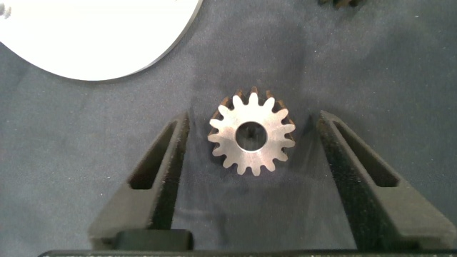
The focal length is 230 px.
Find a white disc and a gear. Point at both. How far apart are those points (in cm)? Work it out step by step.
White disc: at (89, 39), depth ≈ 12.3 cm
Gear: at (251, 136), depth ≈ 13.3 cm
Offset in the image plane ≈ 10.2 cm
Depth offset = 13.3 - 12.3 = 1.0 cm
Straight-line distance = √(offset in the image plane² + depth offset²) = √(10.2² + 1.0²) = 10.2 cm
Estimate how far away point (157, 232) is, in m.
0.064
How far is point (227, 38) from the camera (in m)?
0.122
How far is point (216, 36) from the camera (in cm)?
12.3
